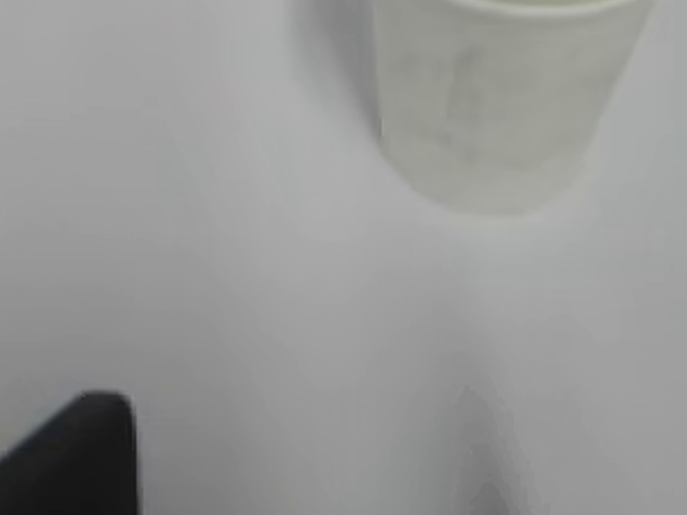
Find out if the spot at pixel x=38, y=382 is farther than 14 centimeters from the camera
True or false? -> true
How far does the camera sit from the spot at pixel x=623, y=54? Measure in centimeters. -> around 22.9 centimeters
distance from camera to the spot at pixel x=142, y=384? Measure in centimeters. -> around 24.7 centimeters
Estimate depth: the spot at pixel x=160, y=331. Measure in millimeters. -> around 255 millimeters
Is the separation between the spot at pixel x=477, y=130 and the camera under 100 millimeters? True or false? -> false
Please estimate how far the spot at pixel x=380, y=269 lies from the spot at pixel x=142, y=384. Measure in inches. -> around 2.3 inches
